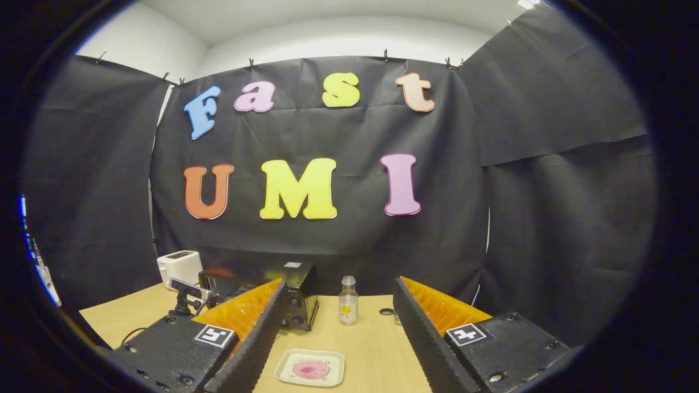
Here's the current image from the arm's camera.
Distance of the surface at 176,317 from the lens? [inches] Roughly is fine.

2 inches

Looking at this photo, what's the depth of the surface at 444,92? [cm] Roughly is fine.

98 centimetres

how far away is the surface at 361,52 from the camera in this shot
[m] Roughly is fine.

1.06 metres

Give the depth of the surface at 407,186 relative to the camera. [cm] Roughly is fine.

96 centimetres

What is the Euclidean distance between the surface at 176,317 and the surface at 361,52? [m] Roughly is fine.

1.49 metres

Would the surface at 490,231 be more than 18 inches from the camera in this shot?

yes

